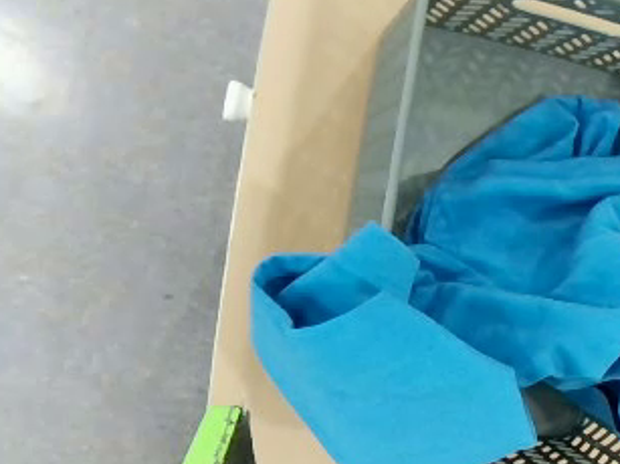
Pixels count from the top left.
At what distance from the camera does the point at 95,269 appear? [feet] A rough figure will do.
Approx. 4 ft

At what distance from the camera does the point at 29,267 appear? [feet] A rough figure will do.
Approx. 4 ft

At what distance from the camera does the point at 162,53 appear? [feet] A rough figure will do.
Approx. 4 ft

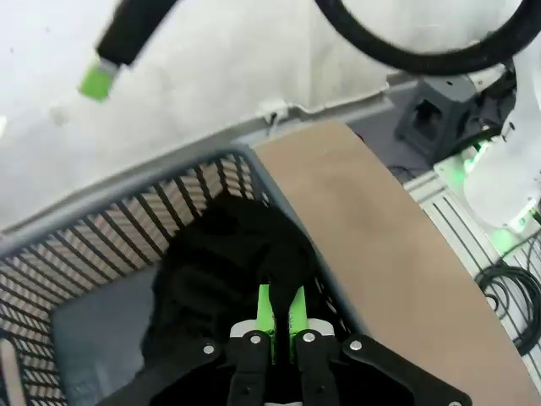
At what distance from the camera does the point at 67,344 appear? [feet] A rough figure will do.
Approx. 1 ft

At what distance from the camera does the point at 447,296 appear? [feet] A rough figure will do.
Approx. 1 ft

At what distance from the camera does the point at 13,210 appear? [feet] A rough figure will do.
Approx. 4 ft

